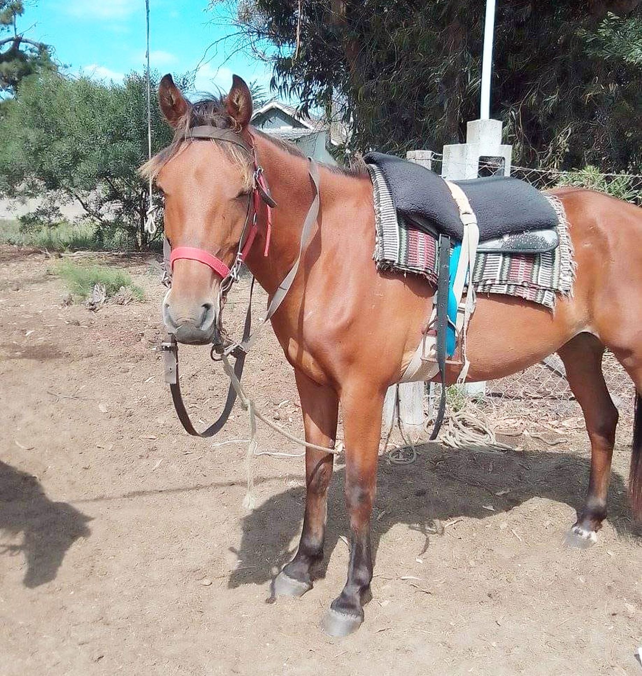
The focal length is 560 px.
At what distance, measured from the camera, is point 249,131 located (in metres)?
1.87

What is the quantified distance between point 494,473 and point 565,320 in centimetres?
141

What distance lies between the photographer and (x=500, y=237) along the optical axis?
2.29 meters

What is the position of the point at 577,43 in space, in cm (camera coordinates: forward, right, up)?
(591, 273, 313)

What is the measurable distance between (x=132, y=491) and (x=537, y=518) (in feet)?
7.58

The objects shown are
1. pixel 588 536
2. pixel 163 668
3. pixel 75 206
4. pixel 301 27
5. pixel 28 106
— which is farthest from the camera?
pixel 75 206

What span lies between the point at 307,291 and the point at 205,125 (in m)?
0.66

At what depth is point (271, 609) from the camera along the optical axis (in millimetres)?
2381

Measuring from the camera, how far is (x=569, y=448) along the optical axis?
3805 mm

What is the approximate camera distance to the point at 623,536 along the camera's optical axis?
9.41 feet

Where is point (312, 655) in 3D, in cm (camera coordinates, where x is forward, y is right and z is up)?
(213, -3, -122)

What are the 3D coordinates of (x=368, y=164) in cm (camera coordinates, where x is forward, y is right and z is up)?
(236, 20, 74)

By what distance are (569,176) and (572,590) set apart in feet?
10.1

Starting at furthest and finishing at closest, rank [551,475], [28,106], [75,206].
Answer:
[75,206] → [28,106] → [551,475]

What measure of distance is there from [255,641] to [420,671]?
2.10 feet

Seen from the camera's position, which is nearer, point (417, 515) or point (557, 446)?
point (417, 515)

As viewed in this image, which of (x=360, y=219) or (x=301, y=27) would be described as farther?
(x=301, y=27)

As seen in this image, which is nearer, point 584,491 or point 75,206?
point 584,491

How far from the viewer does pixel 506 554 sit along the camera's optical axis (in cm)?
274

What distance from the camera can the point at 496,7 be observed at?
251 inches

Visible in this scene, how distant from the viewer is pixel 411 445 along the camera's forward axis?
361cm

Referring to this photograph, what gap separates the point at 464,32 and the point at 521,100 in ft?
3.33

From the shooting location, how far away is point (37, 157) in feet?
33.6
